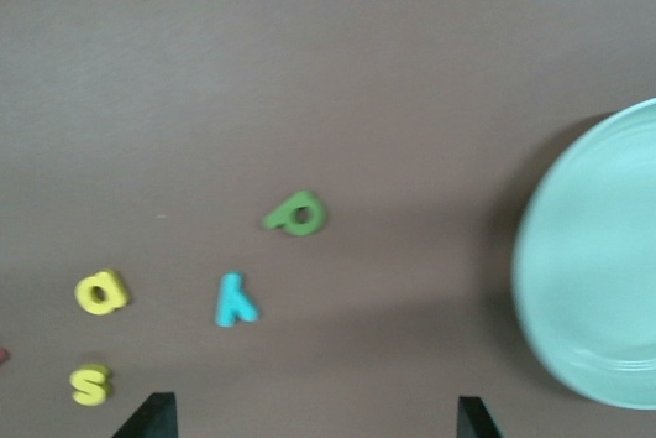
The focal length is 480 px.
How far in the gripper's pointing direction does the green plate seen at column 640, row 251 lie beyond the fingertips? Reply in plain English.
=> The gripper's remaining advance to be level with the green plate is 5.8 inches.
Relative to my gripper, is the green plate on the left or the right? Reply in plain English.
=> The lateral correction needed for the green plate is to the right.
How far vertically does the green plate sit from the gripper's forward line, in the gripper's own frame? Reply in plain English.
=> To bring the jaws onto the green plate vertically in the wrist view, the gripper should travel 1.2 inches up.
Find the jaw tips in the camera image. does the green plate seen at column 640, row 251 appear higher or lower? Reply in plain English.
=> In the camera image, the green plate seen at column 640, row 251 appears higher than the jaw tips.
